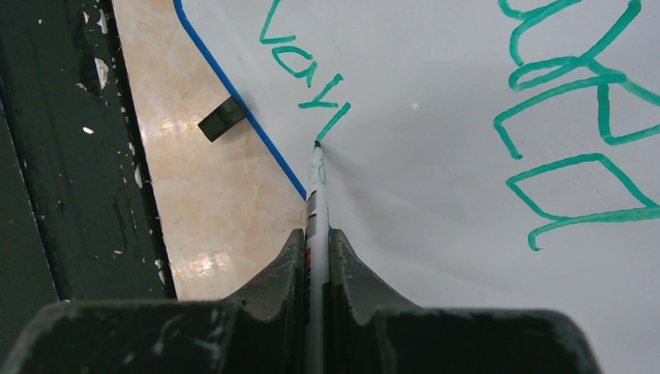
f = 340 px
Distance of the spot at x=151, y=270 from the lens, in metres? ~0.22 metres
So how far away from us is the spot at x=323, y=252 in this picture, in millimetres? ~108 millimetres
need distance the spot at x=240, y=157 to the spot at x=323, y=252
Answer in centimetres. ~13 centimetres
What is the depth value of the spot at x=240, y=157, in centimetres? ~22 centimetres
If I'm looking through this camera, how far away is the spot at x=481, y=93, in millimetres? ~129 millimetres
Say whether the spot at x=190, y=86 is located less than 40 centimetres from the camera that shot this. yes
